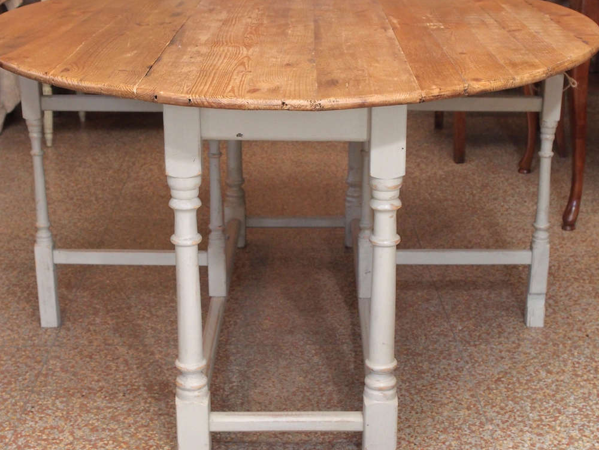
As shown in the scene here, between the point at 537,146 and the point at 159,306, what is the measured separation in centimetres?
194

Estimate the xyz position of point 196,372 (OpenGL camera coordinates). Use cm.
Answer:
(-19, -27, -169)

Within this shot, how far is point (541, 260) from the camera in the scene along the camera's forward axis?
7.21 feet

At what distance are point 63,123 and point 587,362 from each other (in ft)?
9.03

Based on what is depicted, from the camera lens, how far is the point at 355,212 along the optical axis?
2661 mm

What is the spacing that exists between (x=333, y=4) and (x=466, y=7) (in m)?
0.30

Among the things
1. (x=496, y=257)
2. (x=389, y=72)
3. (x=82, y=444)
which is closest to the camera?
(x=389, y=72)

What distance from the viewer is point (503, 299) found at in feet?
7.93

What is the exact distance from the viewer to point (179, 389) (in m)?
1.70

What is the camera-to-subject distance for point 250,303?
7.87 feet

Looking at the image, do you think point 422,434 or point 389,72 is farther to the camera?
point 422,434

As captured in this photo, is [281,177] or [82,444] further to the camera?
[281,177]

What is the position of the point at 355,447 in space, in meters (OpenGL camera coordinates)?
(0.11, -0.43, -1.78)

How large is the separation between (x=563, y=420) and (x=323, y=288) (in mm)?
806

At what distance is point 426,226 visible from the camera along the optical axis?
2.87 metres

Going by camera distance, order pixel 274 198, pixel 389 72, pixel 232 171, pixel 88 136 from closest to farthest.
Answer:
1. pixel 389 72
2. pixel 232 171
3. pixel 274 198
4. pixel 88 136

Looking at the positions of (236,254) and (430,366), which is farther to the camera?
(236,254)

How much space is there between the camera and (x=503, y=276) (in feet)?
8.37

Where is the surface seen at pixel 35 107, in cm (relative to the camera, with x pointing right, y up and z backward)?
(-58, 26, -202)

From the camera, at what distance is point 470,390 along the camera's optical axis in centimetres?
198

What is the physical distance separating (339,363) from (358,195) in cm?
69

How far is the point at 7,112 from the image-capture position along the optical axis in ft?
13.1

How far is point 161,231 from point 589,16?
140 cm
